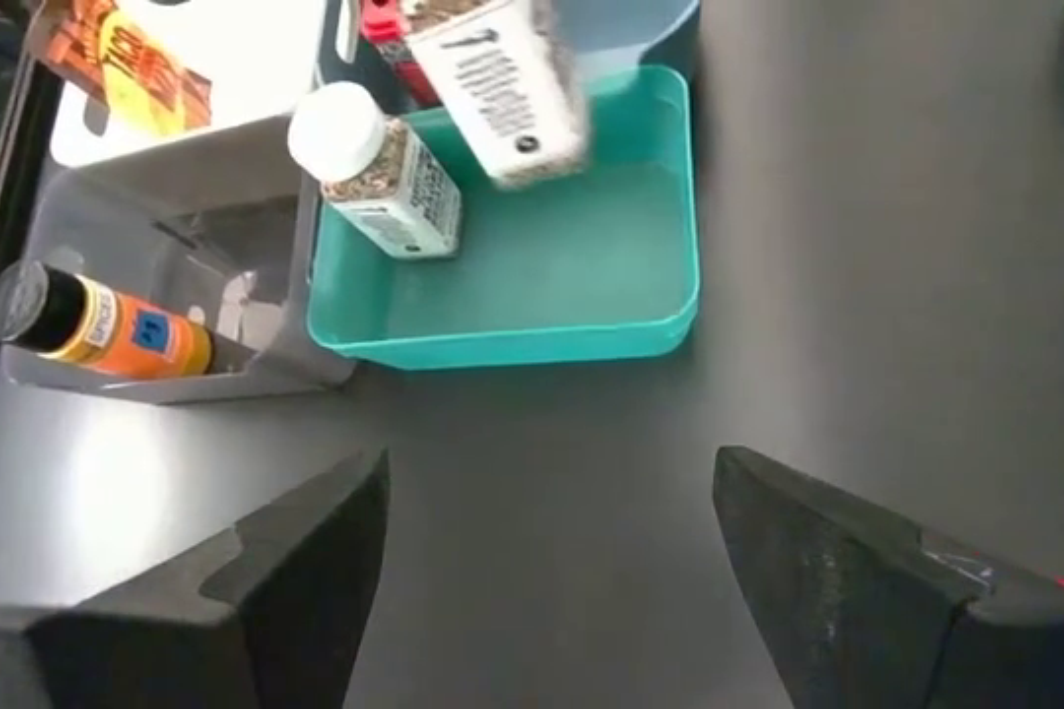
To approach the lid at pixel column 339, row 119, should a gripper at the image's centre head right or left in the picture?
Left.

Would the left arm have the shorter reach to the lid, if arms stood at the photo's left and right edges?
Yes.

